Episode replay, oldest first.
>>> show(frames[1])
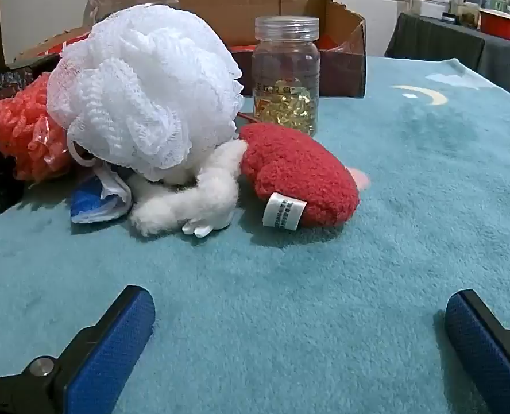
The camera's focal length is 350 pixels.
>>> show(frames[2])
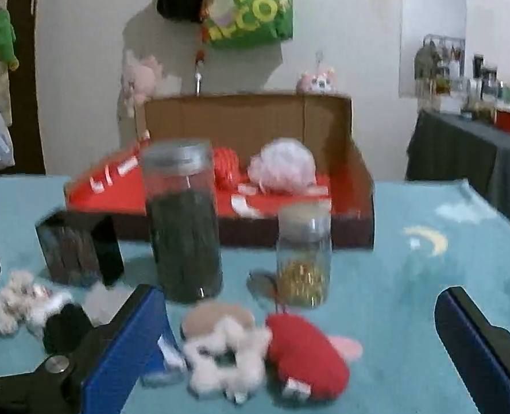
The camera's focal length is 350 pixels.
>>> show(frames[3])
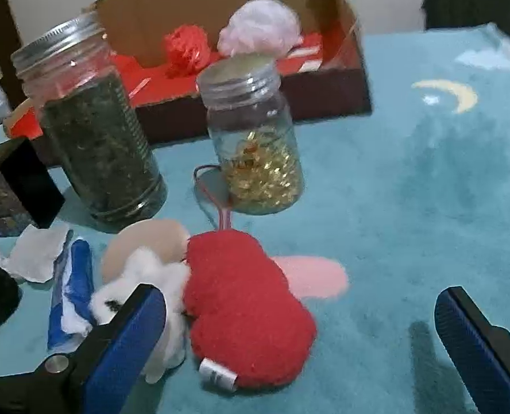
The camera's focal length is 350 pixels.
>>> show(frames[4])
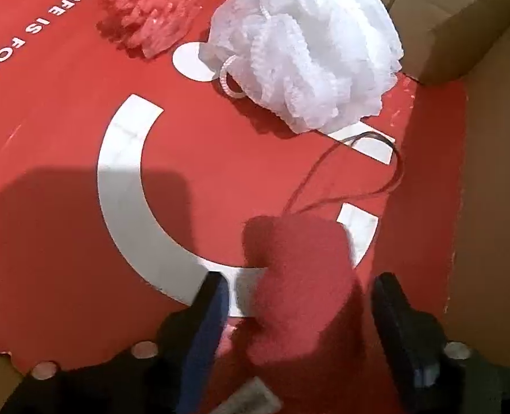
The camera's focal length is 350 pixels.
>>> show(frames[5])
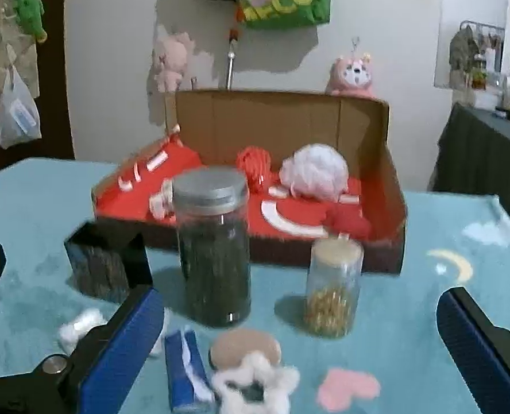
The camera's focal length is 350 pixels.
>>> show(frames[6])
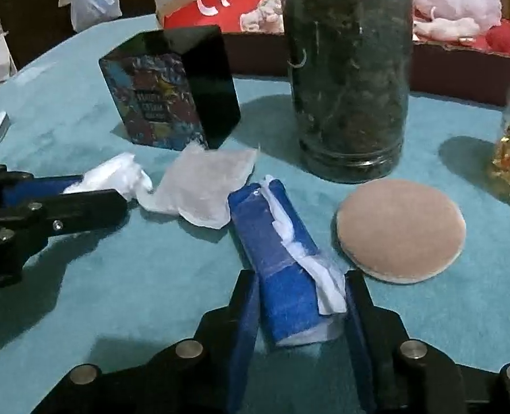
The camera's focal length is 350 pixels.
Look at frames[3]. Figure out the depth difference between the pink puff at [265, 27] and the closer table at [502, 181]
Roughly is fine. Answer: 199mm.
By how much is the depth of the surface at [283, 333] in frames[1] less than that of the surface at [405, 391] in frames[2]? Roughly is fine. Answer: 78mm.
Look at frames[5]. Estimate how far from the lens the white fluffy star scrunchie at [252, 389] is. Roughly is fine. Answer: 225mm.
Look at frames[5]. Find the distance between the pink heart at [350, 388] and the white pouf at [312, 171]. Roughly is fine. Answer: 317mm.
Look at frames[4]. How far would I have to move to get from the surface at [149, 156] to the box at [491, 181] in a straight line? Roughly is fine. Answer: 150mm.
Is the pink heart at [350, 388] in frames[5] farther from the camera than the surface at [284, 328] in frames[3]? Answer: Yep.
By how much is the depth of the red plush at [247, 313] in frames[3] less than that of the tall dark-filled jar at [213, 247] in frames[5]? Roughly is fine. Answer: 140mm.
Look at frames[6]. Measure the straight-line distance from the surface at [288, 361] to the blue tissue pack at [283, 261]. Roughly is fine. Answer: 35mm.
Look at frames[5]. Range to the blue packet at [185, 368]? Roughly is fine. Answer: 235mm.
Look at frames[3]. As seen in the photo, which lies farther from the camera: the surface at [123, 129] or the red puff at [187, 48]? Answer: The red puff at [187, 48].
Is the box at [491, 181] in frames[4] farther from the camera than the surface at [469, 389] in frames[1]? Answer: Yep.
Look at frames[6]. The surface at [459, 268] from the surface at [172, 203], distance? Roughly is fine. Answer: 129mm.
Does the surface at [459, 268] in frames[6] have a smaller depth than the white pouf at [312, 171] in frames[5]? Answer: Yep.
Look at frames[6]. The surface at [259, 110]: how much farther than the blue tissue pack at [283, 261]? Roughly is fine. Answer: 110mm.
